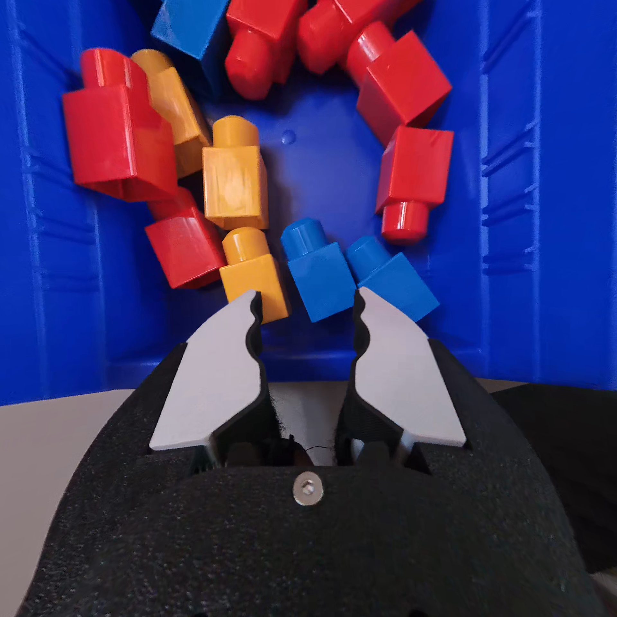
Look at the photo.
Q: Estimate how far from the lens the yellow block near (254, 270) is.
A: 0.146 meters
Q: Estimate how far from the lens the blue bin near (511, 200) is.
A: 0.109 meters
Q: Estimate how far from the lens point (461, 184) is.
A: 0.138 meters
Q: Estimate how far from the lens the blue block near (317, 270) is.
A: 0.142 meters
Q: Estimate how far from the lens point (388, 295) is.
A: 0.145 meters
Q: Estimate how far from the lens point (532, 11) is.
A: 0.097 meters
